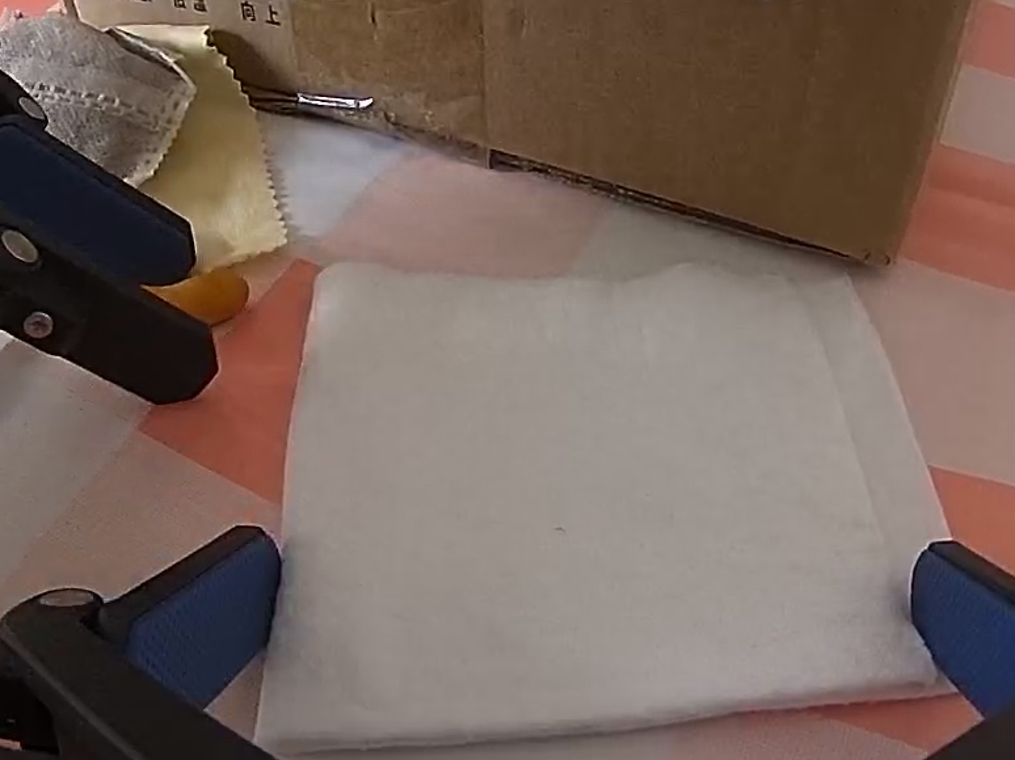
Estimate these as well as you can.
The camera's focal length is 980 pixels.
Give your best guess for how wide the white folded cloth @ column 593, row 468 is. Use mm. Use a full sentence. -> A grasp on the white folded cloth @ column 593, row 468 requires a jaw opening of about 114 mm.
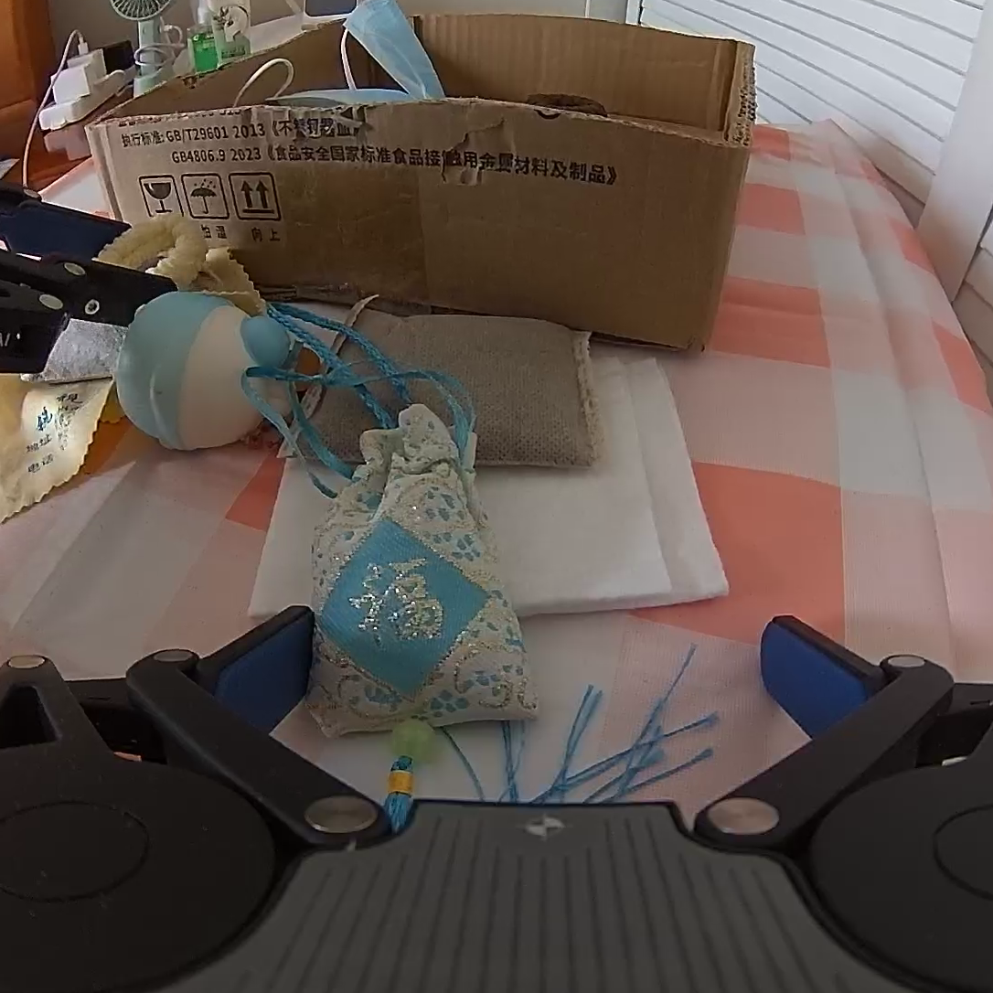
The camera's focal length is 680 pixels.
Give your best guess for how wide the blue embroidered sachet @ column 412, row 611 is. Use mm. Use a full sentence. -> A grasp on the blue embroidered sachet @ column 412, row 611 requires a jaw opening of about 41 mm.
